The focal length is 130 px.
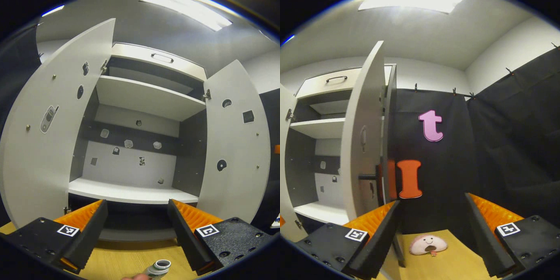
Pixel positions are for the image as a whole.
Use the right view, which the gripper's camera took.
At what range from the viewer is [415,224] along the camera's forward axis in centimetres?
79.8

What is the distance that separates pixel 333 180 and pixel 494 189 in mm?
1077

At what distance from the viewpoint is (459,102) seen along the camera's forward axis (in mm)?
1117

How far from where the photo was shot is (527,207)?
48.7 cm

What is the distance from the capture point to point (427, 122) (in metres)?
1.015

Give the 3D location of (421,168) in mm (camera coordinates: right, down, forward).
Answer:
(8, 230, 920)

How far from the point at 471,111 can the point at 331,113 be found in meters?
1.117

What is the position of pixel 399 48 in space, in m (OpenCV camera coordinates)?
(-0.366, -1.655, 1.555)

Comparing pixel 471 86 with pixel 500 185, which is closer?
pixel 500 185

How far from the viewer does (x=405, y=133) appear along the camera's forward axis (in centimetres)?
97.7

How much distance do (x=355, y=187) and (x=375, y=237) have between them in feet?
0.352

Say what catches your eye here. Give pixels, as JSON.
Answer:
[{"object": "pink plush toy", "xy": [429, 244]}]

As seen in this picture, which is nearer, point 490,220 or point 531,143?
point 490,220

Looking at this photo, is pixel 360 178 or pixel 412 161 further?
pixel 412 161

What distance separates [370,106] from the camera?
261mm

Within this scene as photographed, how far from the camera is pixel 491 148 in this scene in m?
0.863

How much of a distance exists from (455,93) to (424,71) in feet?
3.217

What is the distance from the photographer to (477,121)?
39.95 inches
